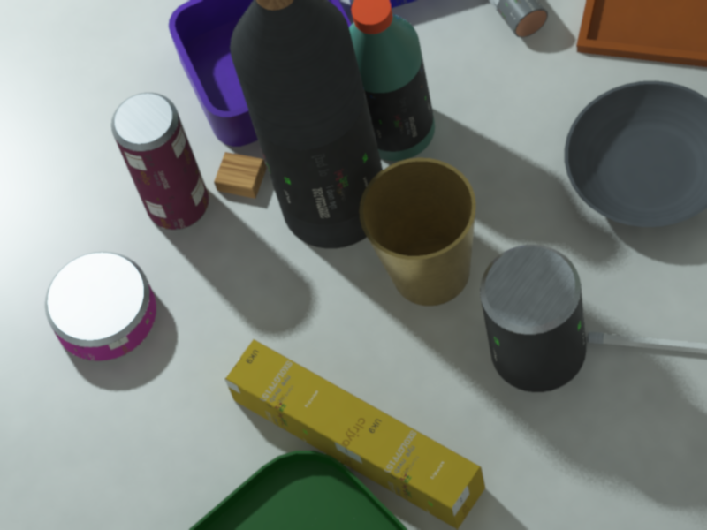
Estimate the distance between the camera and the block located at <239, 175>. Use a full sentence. The depth of the block located at <239, 175> is 1.80 m.
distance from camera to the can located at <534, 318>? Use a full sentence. The photo places the can located at <534, 318> at a depth of 1.60 m.
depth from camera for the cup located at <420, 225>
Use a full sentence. Looking through the camera, the cup located at <420, 225> is about 1.75 m away.
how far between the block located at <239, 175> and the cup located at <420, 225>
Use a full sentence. The cup located at <420, 225> lies at a distance from the block located at <239, 175> of about 0.16 m.
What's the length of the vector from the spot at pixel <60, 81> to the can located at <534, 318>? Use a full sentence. The spot at pixel <60, 81> and the can located at <534, 318> sit about 0.52 m from each other.
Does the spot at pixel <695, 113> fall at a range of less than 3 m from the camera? yes
